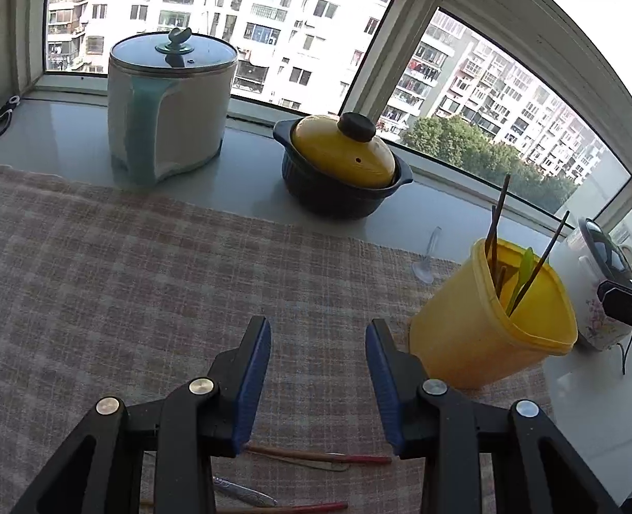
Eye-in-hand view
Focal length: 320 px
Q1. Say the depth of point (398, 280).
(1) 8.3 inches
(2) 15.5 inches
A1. (2)

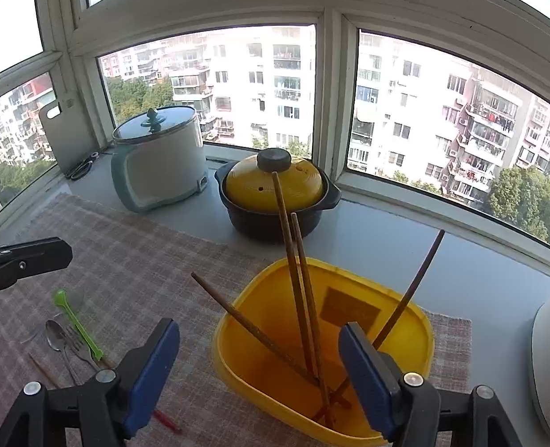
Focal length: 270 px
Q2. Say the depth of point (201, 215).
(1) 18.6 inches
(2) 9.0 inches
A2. (1)

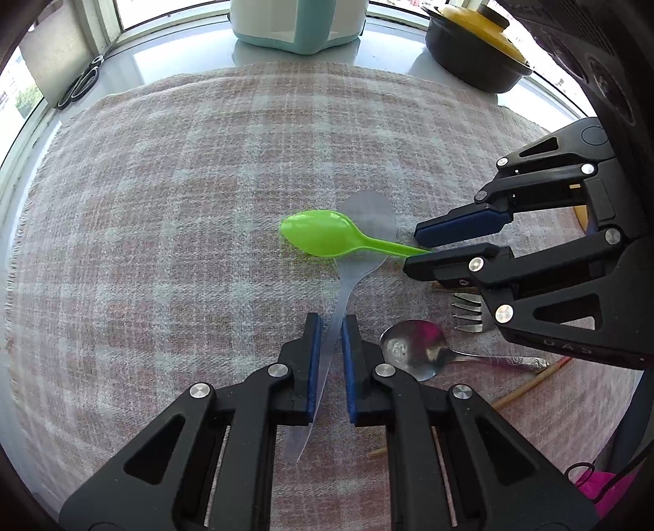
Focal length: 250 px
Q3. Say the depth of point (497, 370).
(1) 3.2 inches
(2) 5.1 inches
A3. (2)

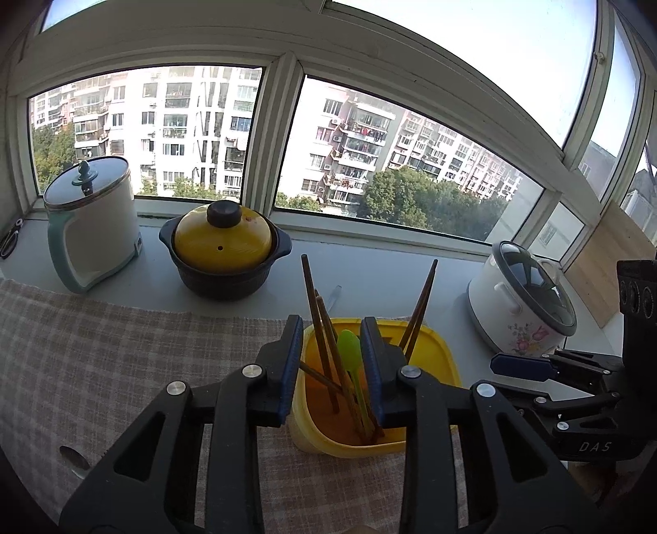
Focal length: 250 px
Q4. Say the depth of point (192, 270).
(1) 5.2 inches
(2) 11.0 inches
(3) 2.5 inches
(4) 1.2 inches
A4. (2)

